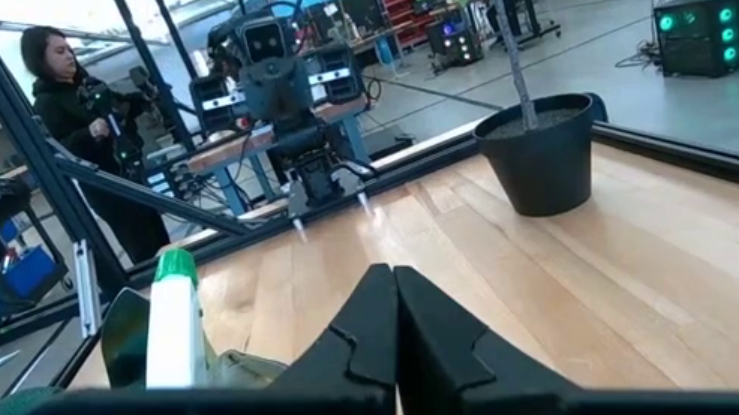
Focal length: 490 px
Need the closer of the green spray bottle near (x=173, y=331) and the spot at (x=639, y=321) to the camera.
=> Comparing the green spray bottle near (x=173, y=331) and the spot at (x=639, y=321), the smaller distance from the camera belongs to the green spray bottle near (x=173, y=331).
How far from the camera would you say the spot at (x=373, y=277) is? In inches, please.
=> The spot at (x=373, y=277) lies at roughly 3.8 inches from the camera.
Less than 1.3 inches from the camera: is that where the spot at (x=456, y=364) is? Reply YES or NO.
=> NO
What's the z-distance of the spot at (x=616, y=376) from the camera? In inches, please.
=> Relative to the camera, the spot at (x=616, y=376) sits at a depth of 11.9 inches.
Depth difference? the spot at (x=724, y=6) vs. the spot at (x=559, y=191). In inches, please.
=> In this image, the spot at (x=724, y=6) is behind the spot at (x=559, y=191) by roughly 95.3 inches.
